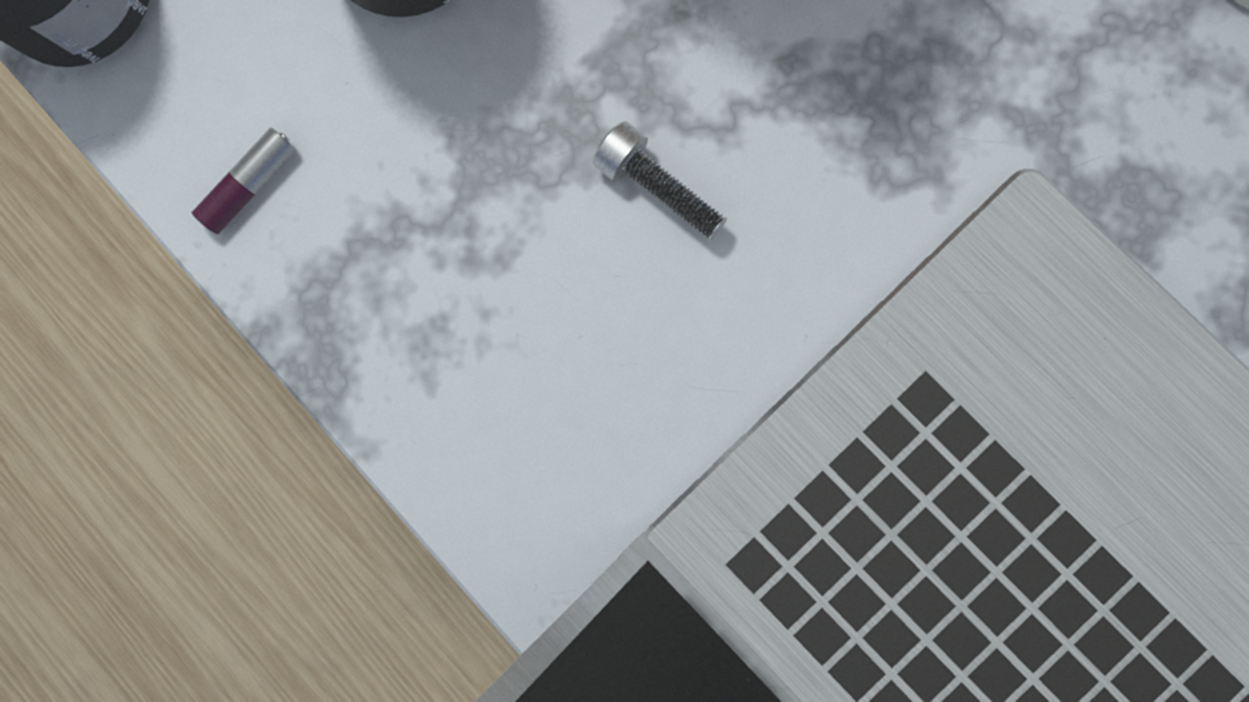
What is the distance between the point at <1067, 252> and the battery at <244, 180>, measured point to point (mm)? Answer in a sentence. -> It's about 339 millimetres.
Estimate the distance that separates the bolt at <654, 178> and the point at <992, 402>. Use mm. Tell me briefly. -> Best guess: 162 millimetres.
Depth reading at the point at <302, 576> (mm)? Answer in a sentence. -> The camera is 1188 millimetres from the point at <302, 576>.
